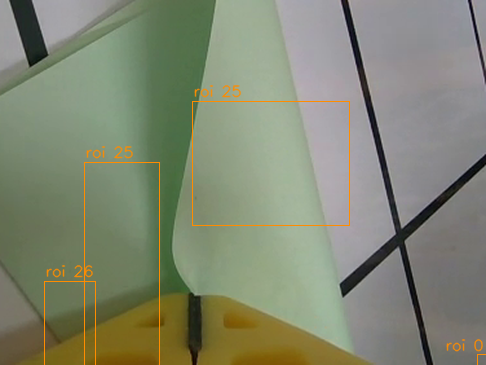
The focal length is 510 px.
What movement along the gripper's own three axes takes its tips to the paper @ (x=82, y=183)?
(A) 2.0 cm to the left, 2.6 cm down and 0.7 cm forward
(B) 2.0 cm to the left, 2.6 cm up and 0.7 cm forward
B

